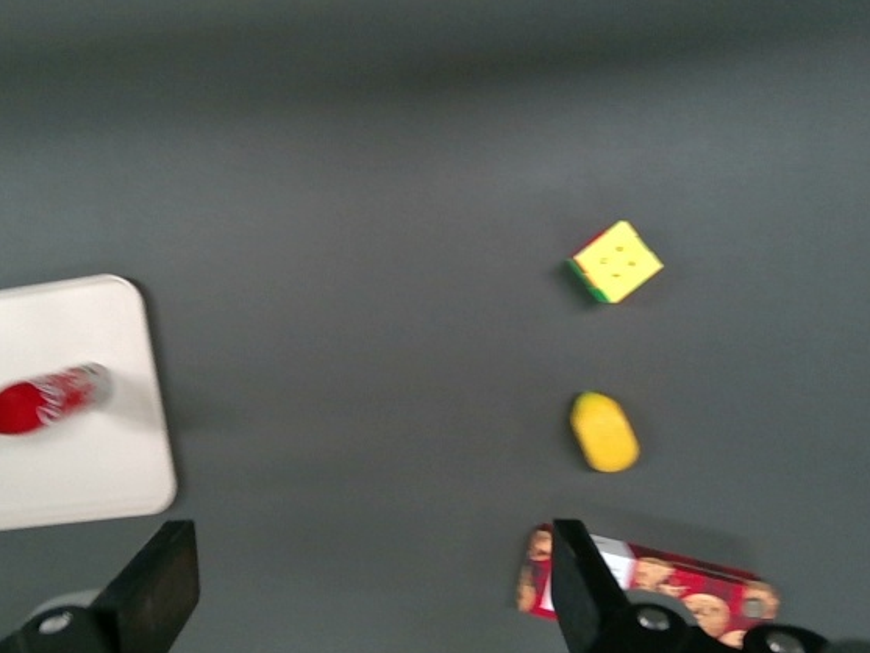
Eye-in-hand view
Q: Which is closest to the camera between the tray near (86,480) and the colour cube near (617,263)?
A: the colour cube
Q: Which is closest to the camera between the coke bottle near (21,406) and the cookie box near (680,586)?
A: the coke bottle
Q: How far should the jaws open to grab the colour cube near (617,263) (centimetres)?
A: ~6.7 cm
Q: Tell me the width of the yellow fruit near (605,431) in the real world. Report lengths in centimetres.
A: ~5.5 cm
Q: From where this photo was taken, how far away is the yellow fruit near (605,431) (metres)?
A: ~0.574 m
